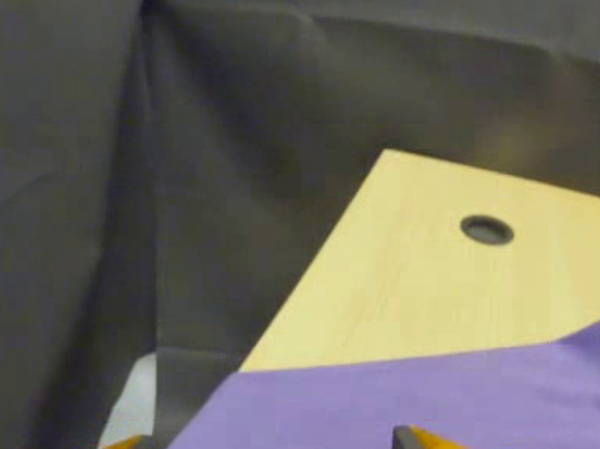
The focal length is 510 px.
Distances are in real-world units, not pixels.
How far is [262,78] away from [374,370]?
1.750ft

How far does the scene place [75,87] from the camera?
62.9 centimetres

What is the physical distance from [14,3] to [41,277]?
43.1cm

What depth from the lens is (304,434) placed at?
0.867 ft

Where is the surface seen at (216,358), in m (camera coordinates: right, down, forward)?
(-0.173, 0.319, 0.990)

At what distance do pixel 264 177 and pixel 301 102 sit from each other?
153 mm

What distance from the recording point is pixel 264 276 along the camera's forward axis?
877 millimetres

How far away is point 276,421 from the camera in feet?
0.89

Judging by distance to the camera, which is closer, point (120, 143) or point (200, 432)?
point (200, 432)

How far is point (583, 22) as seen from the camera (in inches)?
18.40

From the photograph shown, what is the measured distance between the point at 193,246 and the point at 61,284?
27.5cm

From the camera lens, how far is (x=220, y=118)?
752 millimetres

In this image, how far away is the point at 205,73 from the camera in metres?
0.72

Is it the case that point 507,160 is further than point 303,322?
Yes

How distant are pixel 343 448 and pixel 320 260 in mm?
204

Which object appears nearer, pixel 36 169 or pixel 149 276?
pixel 36 169

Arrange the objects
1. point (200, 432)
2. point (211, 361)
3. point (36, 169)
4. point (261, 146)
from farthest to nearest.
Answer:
point (211, 361) > point (261, 146) > point (36, 169) > point (200, 432)

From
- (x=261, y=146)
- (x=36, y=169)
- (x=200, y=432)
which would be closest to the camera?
(x=200, y=432)

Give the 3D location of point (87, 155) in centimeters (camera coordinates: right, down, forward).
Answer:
(-31.6, -11.7, 68.4)

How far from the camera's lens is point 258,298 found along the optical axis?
2.979 ft

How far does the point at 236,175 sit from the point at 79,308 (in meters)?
0.36

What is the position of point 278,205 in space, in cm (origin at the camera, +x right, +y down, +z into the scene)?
(-3.5, -3.5, 79.0)

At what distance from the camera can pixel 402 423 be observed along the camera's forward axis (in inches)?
10.69
